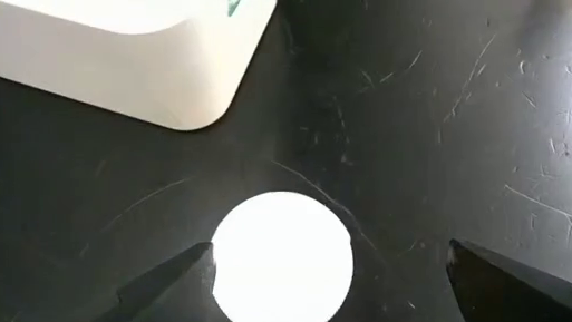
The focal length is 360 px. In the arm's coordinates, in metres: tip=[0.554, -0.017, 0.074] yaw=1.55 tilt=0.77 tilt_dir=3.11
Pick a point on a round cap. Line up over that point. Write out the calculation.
Round cap: at (282, 264)
Where the gripper would land: (337, 264)
Offset right in the image ≈ -0.017 m
Offset up in the image ≈ 0.001 m
Image right, in the arm's axes = (cos(yaw), sin(yaw)) = (cos(1.55), sin(1.55)) = (0.021, 1.000)
Image up, in the arm's axes = (-sin(yaw), cos(yaw)) = (-1.000, 0.021)
Move = offset right · image right + offset up · image up = -0.017 · (0.021, 1.000) + 0.001 · (-1.000, 0.021) = (-0.001, -0.017) m
Goal = tip + move = (0.554, -0.017) + (-0.001, -0.017) = (0.553, -0.034) m
Length of the move = √((-0.001)² + (-0.017)²) = 0.017 m
Lined up before moving (within 0.02 m)? 0.017 < 0.02, so yes
